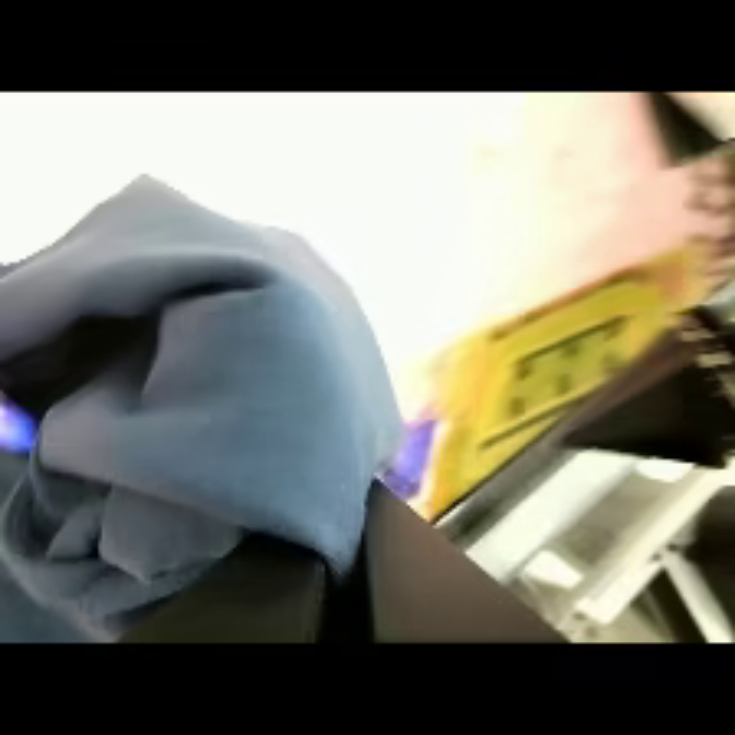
Input: Does the spot at pixel column 454, row 333 sit beyond the 90 centimeters mark from the camera?
Output: No.
Input: Less than 90 centimeters from the camera: is that where the spot at pixel column 382, row 251 is?
Output: Yes.
Input: How far apart are the spot at pixel column 523, row 228 and the spot at pixel column 382, row 251 in real space, point to point? Answer in a sentence.
Output: A straight line from the spot at pixel column 523, row 228 to the spot at pixel column 382, row 251 would be 13.8 centimeters long.
Input: Give the 3D distance separating the spot at pixel column 132, row 132 and the spot at pixel column 602, row 539. Answer in a sentence.
Output: The spot at pixel column 132, row 132 and the spot at pixel column 602, row 539 sit about 48.0 centimeters from each other.
